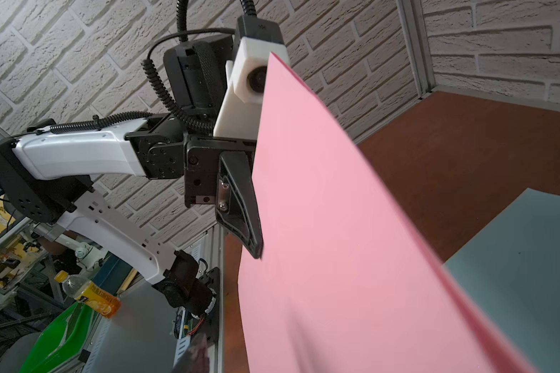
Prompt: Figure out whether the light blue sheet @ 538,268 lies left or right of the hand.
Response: right

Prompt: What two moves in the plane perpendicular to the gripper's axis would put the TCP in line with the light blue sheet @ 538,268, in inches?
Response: right 12.4, then down 3.7

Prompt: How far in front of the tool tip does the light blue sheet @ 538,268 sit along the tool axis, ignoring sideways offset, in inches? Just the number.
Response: 6.4

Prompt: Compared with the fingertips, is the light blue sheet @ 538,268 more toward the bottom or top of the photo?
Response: top

